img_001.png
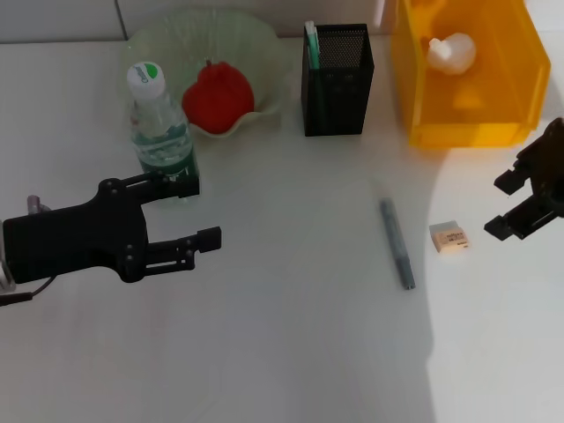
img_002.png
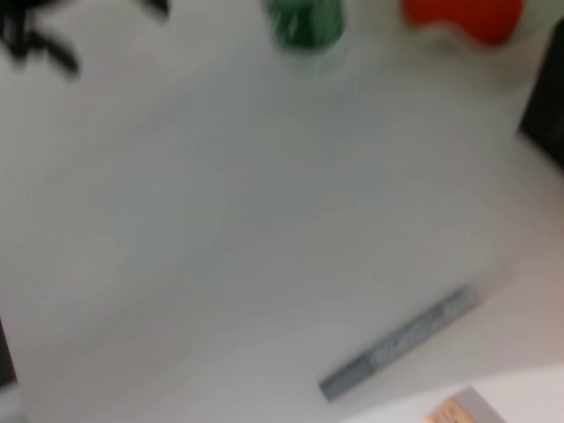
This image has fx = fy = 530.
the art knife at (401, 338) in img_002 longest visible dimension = 11 centimetres
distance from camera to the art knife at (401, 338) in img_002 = 31 centimetres
